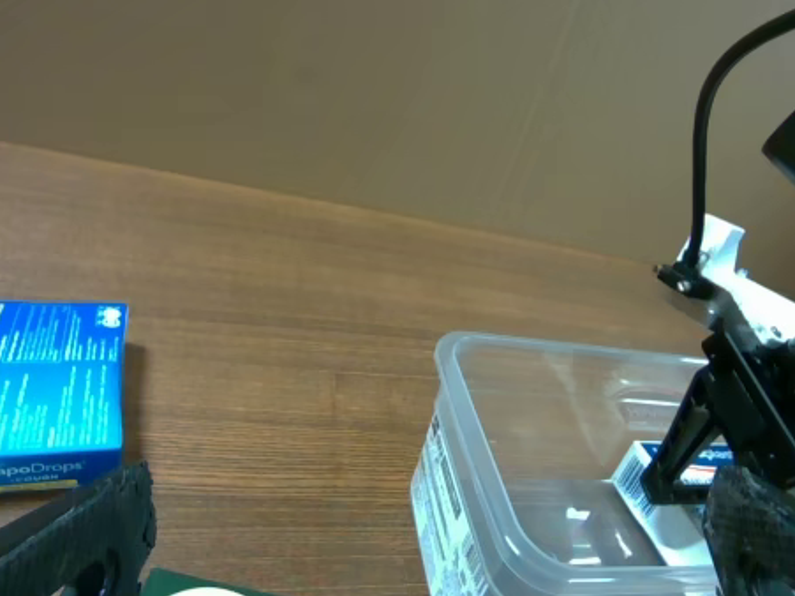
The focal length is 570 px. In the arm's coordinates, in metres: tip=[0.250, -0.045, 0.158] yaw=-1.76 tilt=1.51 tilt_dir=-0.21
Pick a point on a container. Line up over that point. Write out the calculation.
Container: at (547, 404)
Going straight down, the gripper lands: below the picture
Offset right in the picture ≈ 0.100 m
Offset up in the picture ≈ 0.176 m
Picture right, in the arm's axes = (cos(yaw), sin(yaw)) = (cos(-1.76), sin(-1.76)) = (-0.188, -0.982)
Picture up, in the arm's axes = (-sin(yaw), cos(yaw)) = (0.982, -0.188)
Move = offset right × picture right + offset up × picture up = 0.100 × (-0.188, -0.982) + 0.176 × (0.982, -0.188) = (0.154, -0.131) m
New position = tip + move = (0.250, -0.045) + (0.154, -0.131) = (0.404, -0.176) m
Distance to move = √(0.154² + (-0.131)²) = 0.202 m
Lined up to begin with (within 0.02 m)? 0.202 ≥ 0.02, so no
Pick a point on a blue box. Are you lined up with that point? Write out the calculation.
Blue box: at (14, 422)
Going straight down, the gripper lands: below the picture
Offset right in the picture ≈ -0.146 m
Offset up in the picture ≈ 0.120 m
Picture right, in the arm's axes = (cos(yaw), sin(yaw)) = (cos(-1.76), sin(-1.76)) = (-0.188, -0.982)
Picture up, in the arm's axes = (-sin(yaw), cos(yaw)) = (0.982, -0.188)
Move = offset right × picture right + offset up × picture up = -0.146 × (-0.188, -0.982) + 0.120 × (0.982, -0.188) = (0.145, 0.121) m
New position = tip + move = (0.250, -0.045) + (0.145, 0.121) = (0.395, 0.076) m
Distance to move = √(0.145² + 0.121²) = 0.189 m
Lined up (within 0.02 m)? 0.189 ≥ 0.02, so no
